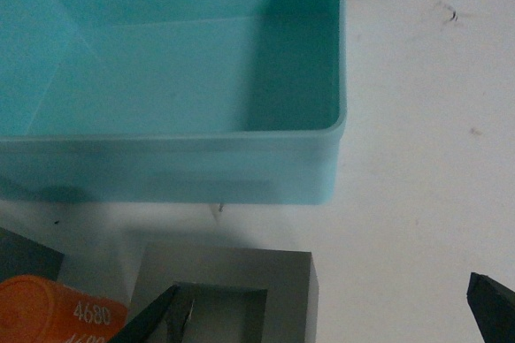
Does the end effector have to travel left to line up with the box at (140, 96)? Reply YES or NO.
YES
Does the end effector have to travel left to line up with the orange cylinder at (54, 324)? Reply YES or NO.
YES
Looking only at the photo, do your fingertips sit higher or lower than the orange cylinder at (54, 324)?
Higher.
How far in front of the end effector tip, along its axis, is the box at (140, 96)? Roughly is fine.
Approx. 28 cm.
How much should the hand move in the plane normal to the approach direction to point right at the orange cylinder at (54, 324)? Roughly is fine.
Left by 13 cm; down by 7 cm.
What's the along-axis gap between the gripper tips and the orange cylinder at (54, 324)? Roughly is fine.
Roughly 5 cm.
